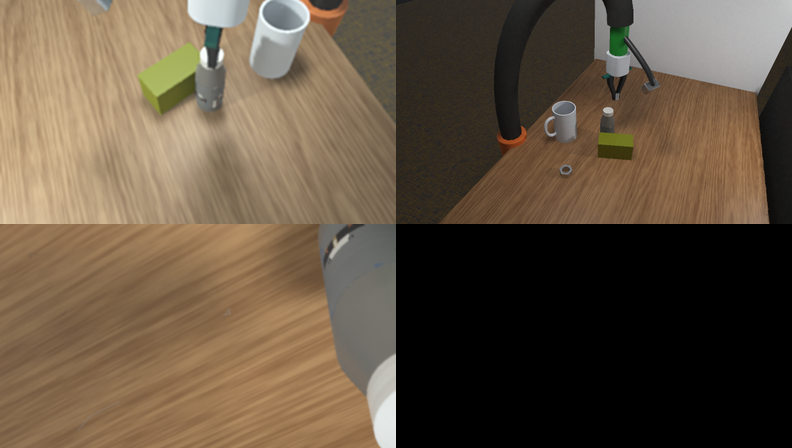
- Depth to the spot at <198, 320>, please.
[A] 9.6 centimeters
[B] 16.1 centimeters
[C] 46.2 centimeters
[D] 27.3 centimeters
- D
- What's the range from the camera to the spot at <69, 241>?
[A] 5.6 centimeters
[B] 25.8 centimeters
[C] 12.0 centimeters
[D] 2.6 centimeters
- B
- Farther one, the spot at <53, 443> or the spot at <315, 355>?
[A] the spot at <53, 443>
[B] the spot at <315, 355>
- A
- For the spot at <28, 414> and the spot at <312, 290>, which is farther from the camera?
[A] the spot at <312, 290>
[B] the spot at <28, 414>
- B
- Find the distance between the spot at <137, 350> and the camera.
[A] 54.5 centimeters
[B] 103.6 centimeters
[C] 28.7 centimeters
- C
